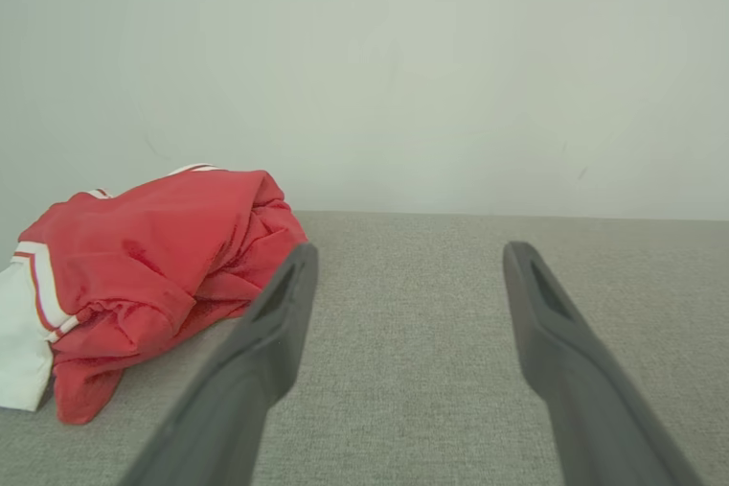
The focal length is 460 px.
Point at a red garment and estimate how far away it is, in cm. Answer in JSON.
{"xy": [159, 256], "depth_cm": 25.2}
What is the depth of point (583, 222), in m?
0.478
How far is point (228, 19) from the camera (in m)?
0.539
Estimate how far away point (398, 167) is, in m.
0.623
